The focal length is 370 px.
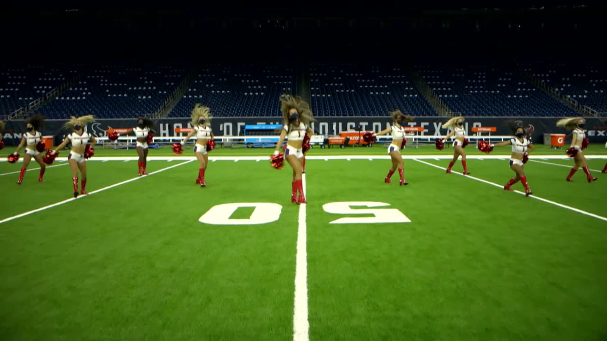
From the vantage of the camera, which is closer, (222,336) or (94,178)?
(222,336)

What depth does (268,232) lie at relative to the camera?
611 cm

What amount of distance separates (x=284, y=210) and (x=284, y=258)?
2943 mm

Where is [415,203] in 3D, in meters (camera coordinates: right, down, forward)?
(2.51, 0.75, 8.34)

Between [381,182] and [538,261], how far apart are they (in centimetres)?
696

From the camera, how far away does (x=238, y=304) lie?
11.6 ft

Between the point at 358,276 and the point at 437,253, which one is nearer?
the point at 358,276

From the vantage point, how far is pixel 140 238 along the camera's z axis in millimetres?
5762

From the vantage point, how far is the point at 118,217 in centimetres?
720

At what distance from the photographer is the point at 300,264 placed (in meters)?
4.61

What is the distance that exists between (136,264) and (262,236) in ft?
6.14

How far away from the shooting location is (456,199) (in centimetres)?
886

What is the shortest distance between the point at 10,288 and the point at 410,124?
1327 inches

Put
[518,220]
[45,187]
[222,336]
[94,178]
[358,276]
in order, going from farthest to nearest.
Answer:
[94,178] > [45,187] > [518,220] > [358,276] > [222,336]

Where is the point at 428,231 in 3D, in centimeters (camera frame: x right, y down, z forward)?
(205, 100, 607)

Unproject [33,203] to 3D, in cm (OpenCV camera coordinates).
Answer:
(-620, 77, 853)

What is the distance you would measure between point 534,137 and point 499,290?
3500 cm

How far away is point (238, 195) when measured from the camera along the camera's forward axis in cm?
945

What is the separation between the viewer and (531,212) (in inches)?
293

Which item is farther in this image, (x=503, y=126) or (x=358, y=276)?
(x=503, y=126)

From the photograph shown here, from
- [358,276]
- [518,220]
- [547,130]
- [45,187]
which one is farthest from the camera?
[547,130]

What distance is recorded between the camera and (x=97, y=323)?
3.22 meters

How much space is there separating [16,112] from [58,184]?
30.5m
